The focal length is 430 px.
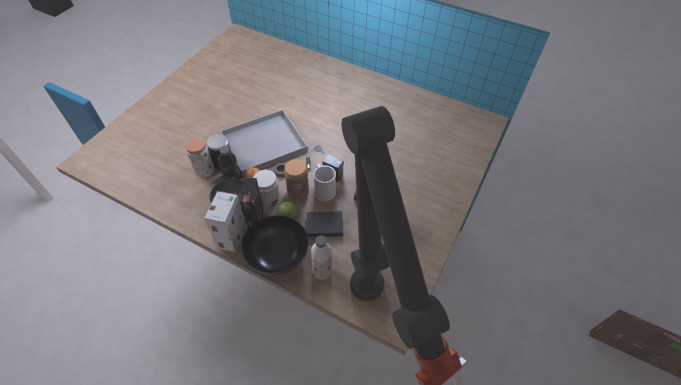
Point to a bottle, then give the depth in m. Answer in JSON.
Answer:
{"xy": [321, 258], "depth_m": 1.179}

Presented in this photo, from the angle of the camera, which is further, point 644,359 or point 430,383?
point 644,359

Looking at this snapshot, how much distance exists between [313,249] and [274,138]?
0.589 meters

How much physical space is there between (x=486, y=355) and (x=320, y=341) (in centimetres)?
75.9

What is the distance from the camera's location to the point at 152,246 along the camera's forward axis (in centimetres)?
228.4

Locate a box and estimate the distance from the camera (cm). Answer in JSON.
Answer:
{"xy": [251, 201], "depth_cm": 125.0}

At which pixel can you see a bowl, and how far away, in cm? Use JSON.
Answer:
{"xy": [275, 245], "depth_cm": 134.3}

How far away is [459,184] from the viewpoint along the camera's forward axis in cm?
150.3

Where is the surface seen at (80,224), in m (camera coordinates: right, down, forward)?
(-1.414, 0.173, 2.361)

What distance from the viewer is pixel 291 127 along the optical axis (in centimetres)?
164.7

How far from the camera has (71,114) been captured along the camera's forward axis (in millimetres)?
2099

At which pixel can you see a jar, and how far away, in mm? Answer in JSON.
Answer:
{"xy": [200, 157], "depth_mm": 1418}

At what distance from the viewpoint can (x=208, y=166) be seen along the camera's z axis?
1468 mm

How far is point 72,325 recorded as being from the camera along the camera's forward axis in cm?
202.8

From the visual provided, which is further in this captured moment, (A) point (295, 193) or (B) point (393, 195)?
(A) point (295, 193)

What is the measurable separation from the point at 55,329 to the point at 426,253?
1784 mm

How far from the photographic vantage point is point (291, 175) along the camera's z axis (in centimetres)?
134.9

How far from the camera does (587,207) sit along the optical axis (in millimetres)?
2477

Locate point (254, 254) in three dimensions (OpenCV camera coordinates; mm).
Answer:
(-258, 188, 1309)

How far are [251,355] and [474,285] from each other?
3.691 feet
